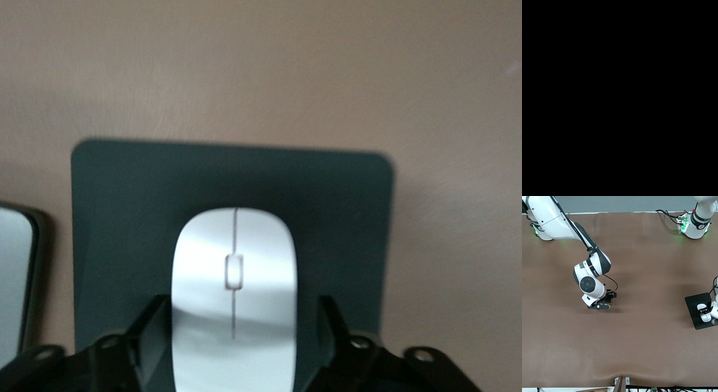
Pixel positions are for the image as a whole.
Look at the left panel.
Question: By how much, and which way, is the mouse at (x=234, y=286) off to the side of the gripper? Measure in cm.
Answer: left: 0.3 cm

